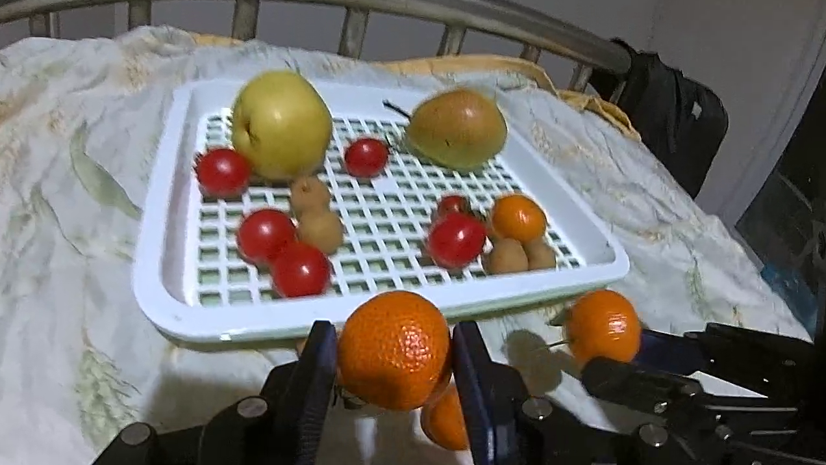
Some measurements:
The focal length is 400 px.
1. Tapping the pear on its right side as the camera sees it: will that move the pear away from the yellow apple?
No.
2. For an observer opposite the camera and looking at it, does the yellow apple appear to the right of the pear?
Yes.
3. Sweeping sideways from the photo's centre, which direction gets you to the dark bag at (671, 119) before you hit the edge, right or left?
Right.
